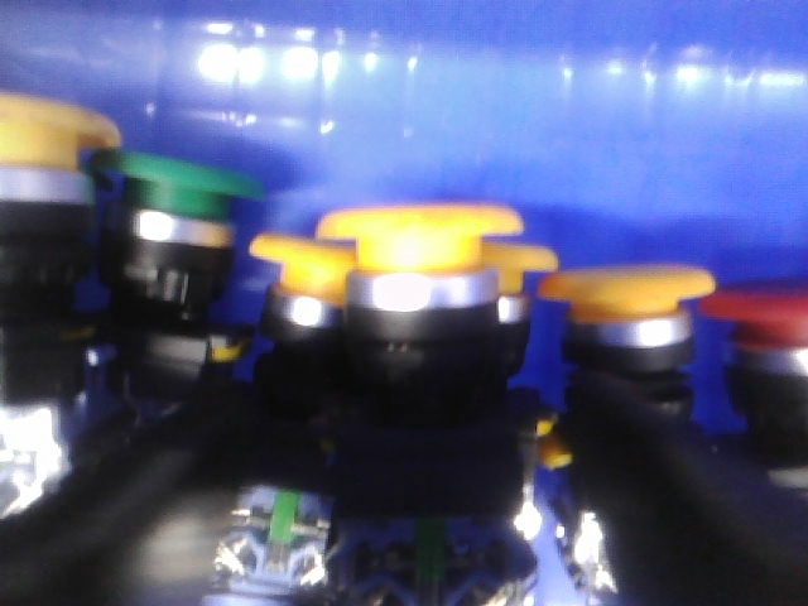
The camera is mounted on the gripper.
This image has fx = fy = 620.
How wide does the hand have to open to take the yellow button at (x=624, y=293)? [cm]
Approx. 1.2 centimetres.

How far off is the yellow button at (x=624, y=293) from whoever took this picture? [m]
Approx. 0.134 metres.

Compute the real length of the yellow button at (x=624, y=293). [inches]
Approx. 1.4 inches.

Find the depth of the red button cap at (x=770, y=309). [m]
Approx. 0.137 metres.

